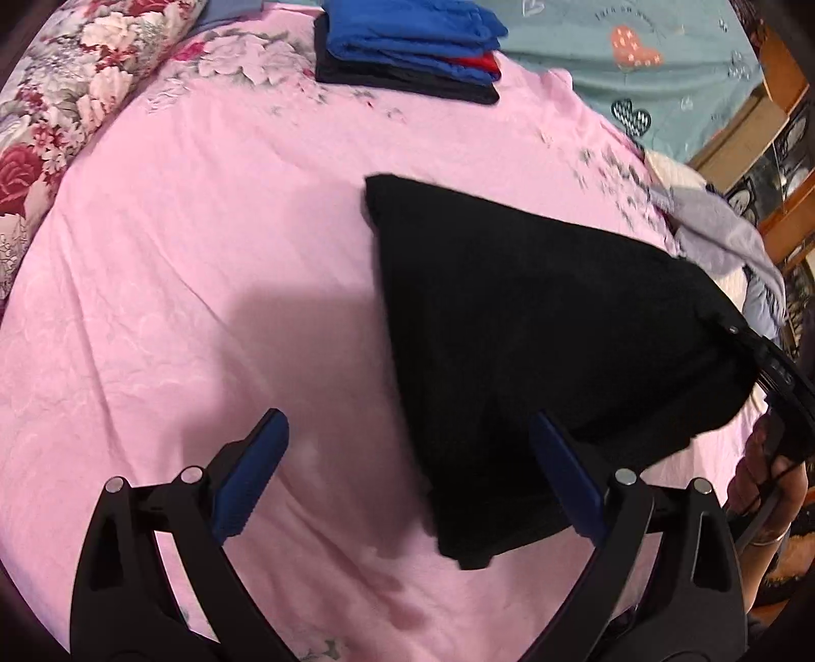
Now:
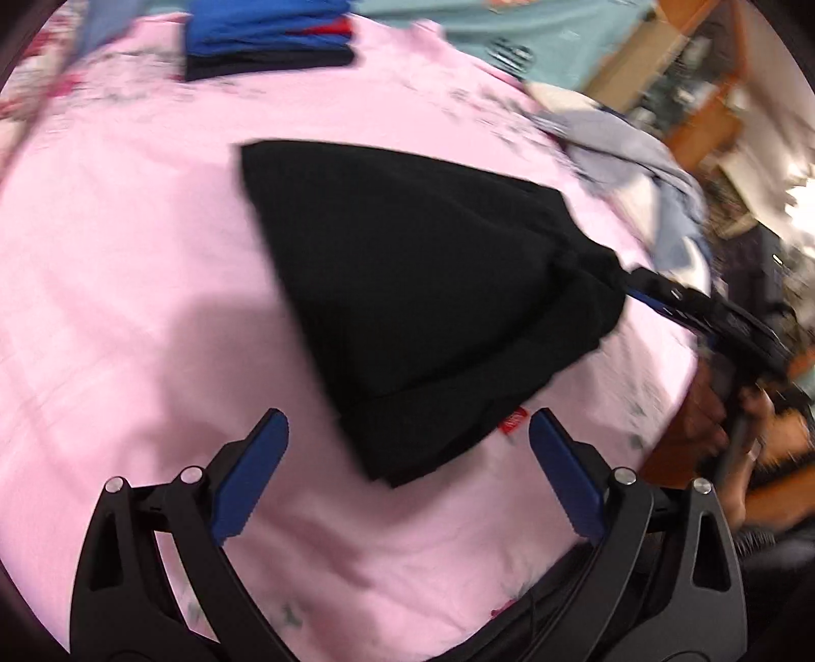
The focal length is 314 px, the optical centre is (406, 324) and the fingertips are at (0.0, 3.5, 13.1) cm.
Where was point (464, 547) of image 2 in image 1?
[510, 616]
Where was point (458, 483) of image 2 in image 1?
[527, 561]
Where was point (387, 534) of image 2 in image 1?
[452, 596]
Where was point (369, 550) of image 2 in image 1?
[430, 607]
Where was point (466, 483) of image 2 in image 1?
[532, 563]
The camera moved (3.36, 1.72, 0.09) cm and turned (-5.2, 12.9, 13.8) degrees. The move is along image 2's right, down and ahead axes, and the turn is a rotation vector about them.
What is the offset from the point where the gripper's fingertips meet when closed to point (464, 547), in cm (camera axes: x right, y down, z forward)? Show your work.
Match in image 1: (510, 616)
Lens distortion: too large to triangulate
Estimated depth ≈ 12.7 cm
Right of the camera ≈ 2.9 cm
Down from the camera ≈ 11.3 cm
From the fingertips = (right, down, depth) − fingertips = (2.9, 11.3, 12.7) − (0.0, 3.5, 13.1) = (2.9, 7.8, -0.4) cm
If I closed now, would that point be between the fingertips? no
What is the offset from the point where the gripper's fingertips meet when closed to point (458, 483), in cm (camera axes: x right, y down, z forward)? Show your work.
Match in image 1: (527, 561)
Lens distortion: too large to triangulate
Estimated depth ≈ 14.5 cm
Right of the camera ≈ 2.7 cm
Down from the camera ≈ 8.2 cm
From the fingertips = (right, down, depth) − fingertips = (2.7, 8.2, 14.5) − (0.0, 3.5, 13.1) = (2.7, 4.7, 1.4) cm
If I closed now, would that point be between the fingertips? no
